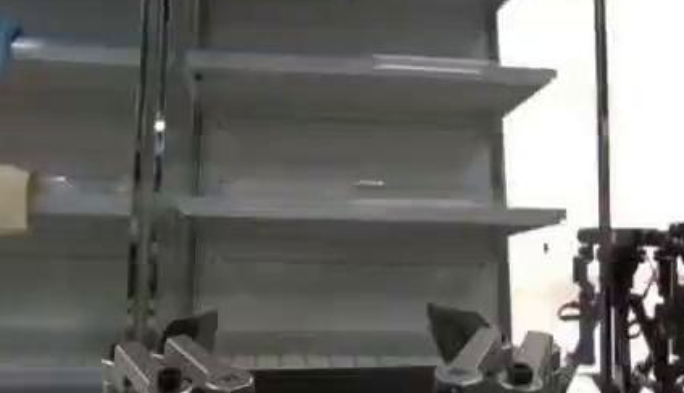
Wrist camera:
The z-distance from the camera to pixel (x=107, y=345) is 1.28 m.
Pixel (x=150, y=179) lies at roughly 1.03 m from the camera.
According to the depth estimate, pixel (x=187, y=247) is 1.39 m from the camera.
